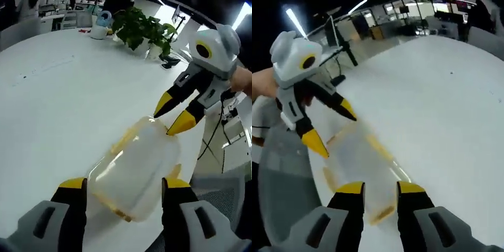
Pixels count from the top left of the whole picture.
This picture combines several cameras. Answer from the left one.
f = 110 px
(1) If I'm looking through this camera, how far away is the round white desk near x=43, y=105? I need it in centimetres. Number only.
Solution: 21.8
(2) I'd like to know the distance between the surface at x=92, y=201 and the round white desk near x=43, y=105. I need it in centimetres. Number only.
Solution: 24.4
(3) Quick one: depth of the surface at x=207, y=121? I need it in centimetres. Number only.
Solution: 214.3
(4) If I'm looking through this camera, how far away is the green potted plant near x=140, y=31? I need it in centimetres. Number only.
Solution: 40.3
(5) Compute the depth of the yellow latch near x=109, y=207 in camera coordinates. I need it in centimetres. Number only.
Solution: 16.1
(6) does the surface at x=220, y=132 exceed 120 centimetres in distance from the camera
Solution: Yes
